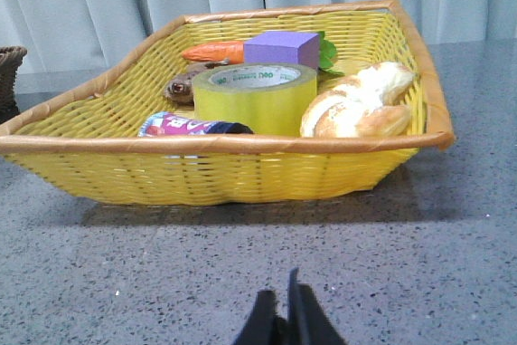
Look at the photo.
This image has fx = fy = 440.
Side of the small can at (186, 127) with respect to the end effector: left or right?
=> left
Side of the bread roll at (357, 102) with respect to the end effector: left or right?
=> right
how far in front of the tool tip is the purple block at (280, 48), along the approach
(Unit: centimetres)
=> 36.0
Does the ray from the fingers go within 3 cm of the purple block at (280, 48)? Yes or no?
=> No
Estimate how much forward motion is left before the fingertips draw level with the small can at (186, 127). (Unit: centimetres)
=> 20.8
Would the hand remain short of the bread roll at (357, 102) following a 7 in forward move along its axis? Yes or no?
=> Yes
